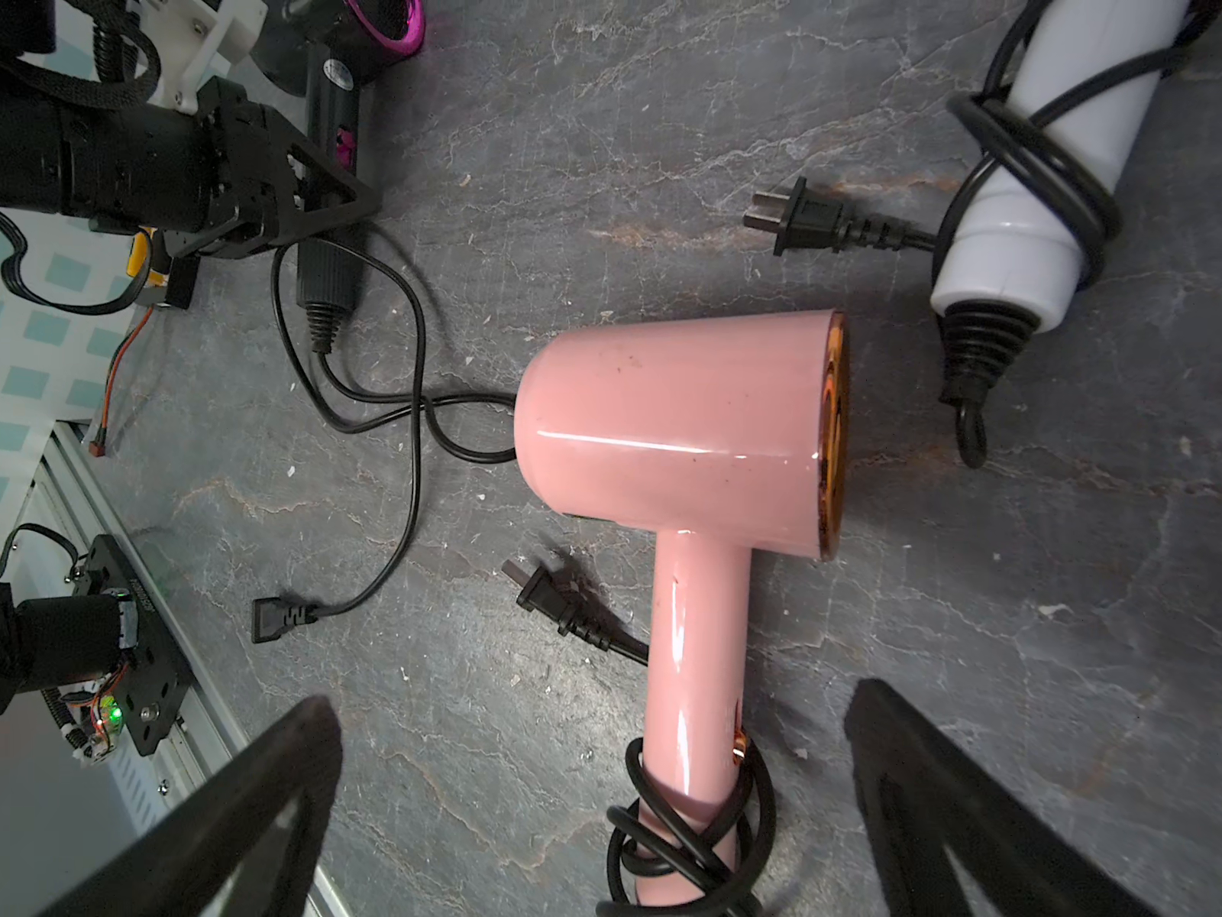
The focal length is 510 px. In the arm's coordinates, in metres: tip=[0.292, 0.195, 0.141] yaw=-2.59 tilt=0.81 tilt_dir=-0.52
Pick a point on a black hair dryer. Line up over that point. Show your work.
Black hair dryer: at (339, 48)
Going straight down, the gripper lands at: (703, 664)
Gap right in the picture: about -0.228 m
Gap up in the picture: about 0.342 m
Picture right, in the arm's axes = (cos(yaw), sin(yaw)) = (cos(-2.59), sin(-2.59)) = (-0.852, -0.524)
Picture up, in the arm's axes = (-sin(yaw), cos(yaw)) = (0.524, -0.852)
Move = gap right * picture right + gap up * picture up = -0.228 * (-0.852, -0.524) + 0.342 * (0.524, -0.852) = (0.373, -0.172) m
Target = tip + move = (0.292, 0.195) + (0.373, -0.172) = (0.665, 0.023) m
Distance to move = sqrt(0.373^2 + (-0.172)^2) = 0.411 m
Lined up to begin with (within 0.02 m)? 0.411 >= 0.02, so no
